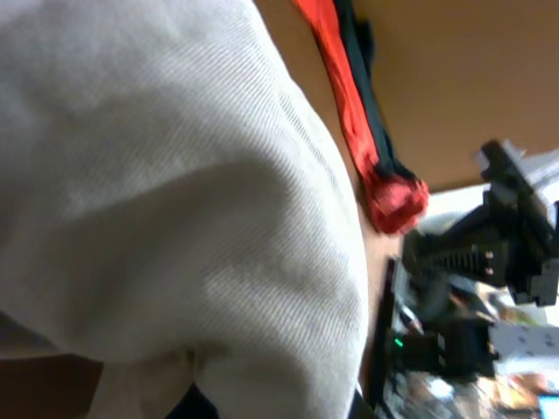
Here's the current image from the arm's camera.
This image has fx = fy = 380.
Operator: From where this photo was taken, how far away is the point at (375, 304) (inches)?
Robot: about 25.4in
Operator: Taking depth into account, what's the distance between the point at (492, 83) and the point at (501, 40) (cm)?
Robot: about 8.9cm
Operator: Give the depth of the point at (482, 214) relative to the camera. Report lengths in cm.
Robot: about 33.8cm
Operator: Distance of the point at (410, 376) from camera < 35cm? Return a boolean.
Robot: false
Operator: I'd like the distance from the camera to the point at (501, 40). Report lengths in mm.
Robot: about 790mm
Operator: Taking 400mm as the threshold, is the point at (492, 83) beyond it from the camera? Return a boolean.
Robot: true
